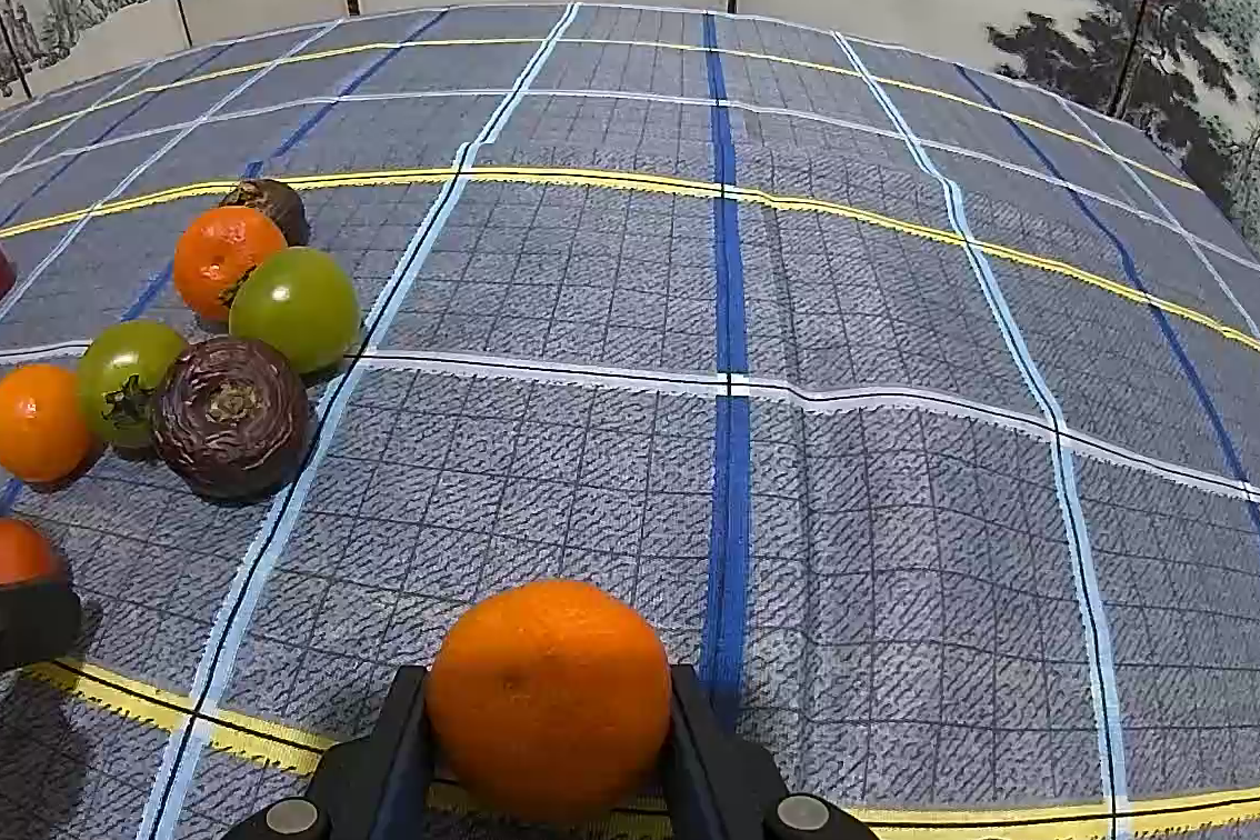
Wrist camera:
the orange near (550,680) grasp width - 3.7 cm
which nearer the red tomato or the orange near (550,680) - The orange
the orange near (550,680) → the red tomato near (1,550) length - 13.4 cm
